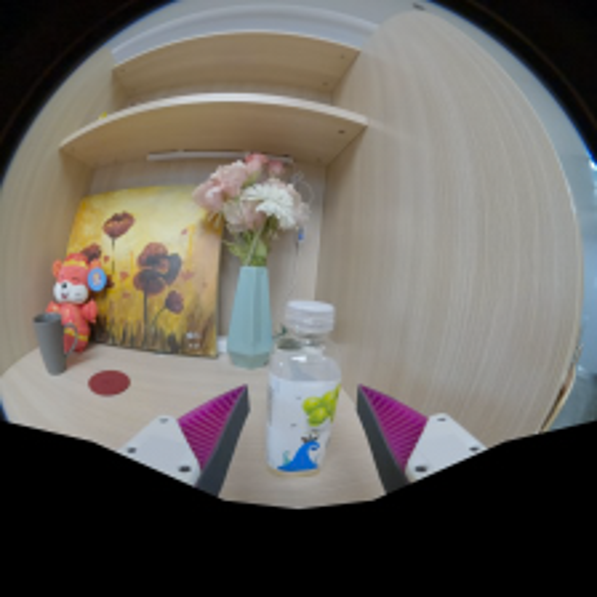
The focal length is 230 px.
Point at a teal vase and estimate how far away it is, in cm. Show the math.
Pixel: (249, 334)
Opposite edges: (249, 267), (249, 366)
Size in the image = 366 - 267 = 99 px
Actual size ≈ 19.3 cm
Depth = focal length * actual size / size in the image = 230 * 19.3 / 99 = 44.8 cm
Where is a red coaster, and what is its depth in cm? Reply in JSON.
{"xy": [121, 385], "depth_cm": 28.3}
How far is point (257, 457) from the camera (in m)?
0.217
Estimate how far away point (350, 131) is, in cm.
36.3
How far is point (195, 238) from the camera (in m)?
0.474
